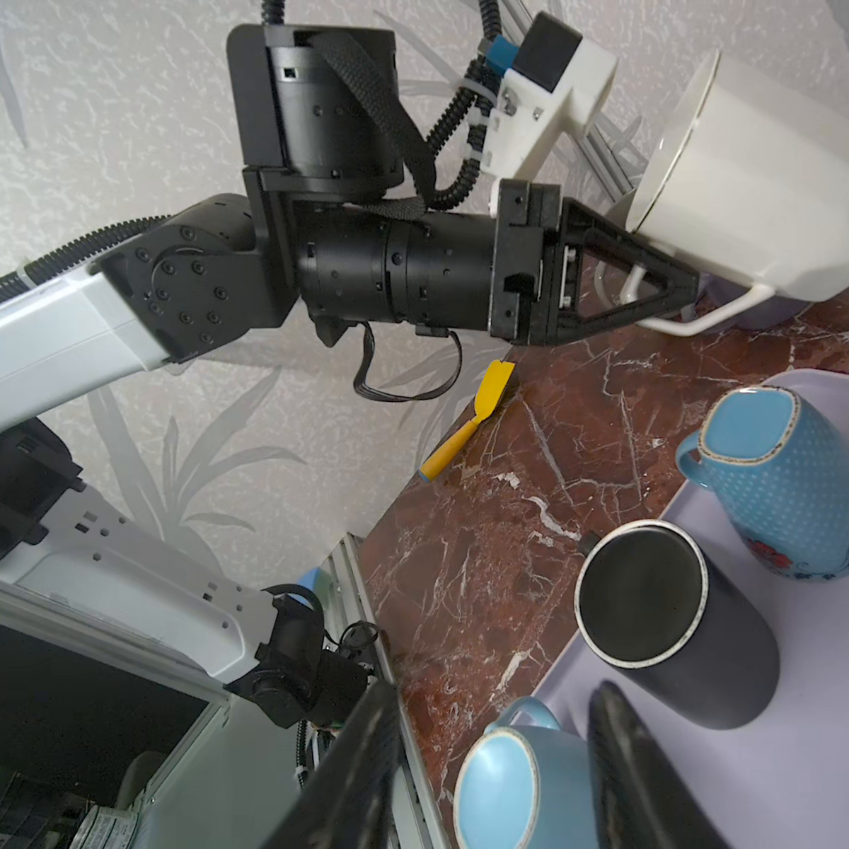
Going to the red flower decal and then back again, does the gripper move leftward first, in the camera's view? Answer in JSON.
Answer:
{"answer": "no"}
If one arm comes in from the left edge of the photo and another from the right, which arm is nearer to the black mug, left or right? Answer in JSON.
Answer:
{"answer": "right"}
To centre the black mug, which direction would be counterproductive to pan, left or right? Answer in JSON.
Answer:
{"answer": "left"}
